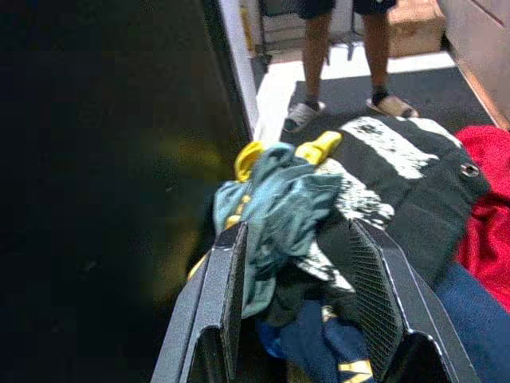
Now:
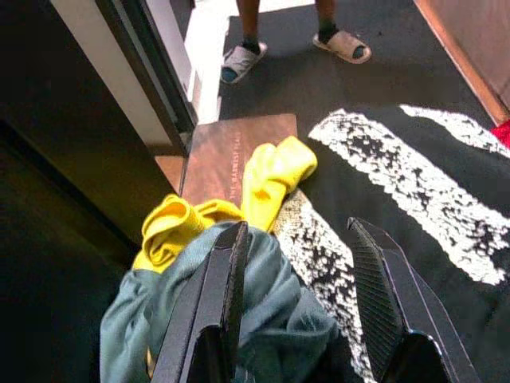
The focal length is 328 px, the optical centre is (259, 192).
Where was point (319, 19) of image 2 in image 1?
[373, 87]
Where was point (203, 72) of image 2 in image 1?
[268, 122]
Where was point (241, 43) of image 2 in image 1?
[304, 101]
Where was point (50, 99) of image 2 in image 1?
[202, 86]
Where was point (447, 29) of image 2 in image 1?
[491, 100]
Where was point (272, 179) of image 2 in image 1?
[311, 148]
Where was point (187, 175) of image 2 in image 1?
hidden
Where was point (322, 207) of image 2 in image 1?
[337, 158]
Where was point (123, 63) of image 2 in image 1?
hidden
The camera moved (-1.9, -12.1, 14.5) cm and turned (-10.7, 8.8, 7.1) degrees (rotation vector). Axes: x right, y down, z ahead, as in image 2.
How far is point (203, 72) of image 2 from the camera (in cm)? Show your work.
In image 1: (268, 122)
Lens distortion: small
Without the rotation = (268, 122) rotated by (10.7, -8.8, -7.1) degrees = (203, 56)
Parallax in y = 56 - 72 = -16 px
Pixels from centre = 56 - 192 = -136 px
Depth = (focal length × move down - pixels from centre × move ahead) / parallax = (328 × (-12.1) - (-136) × 14.5) / (-16) = (-3968.8 - (-1972)) / (-16) = -1996.8 / (-16) = 124.8 cm
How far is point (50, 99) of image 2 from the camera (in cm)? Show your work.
In image 1: (202, 86)
Lens distortion: small
Without the rotation = (202, 86) rotated by (10.7, -8.8, -7.1) degrees = (122, 19)
Parallax in y = 19 - 99 = -80 px
Pixels from centre = 19 - 192 = -173 px
Depth = (focal length × move down - pixels from centre × move ahead) / parallax = (328 × (-12.1) - (-173) × 14.5) / (-80) = (-3968.8 - (-2508.5)) / (-80) = -1460.3 / (-80) = 18.3 cm
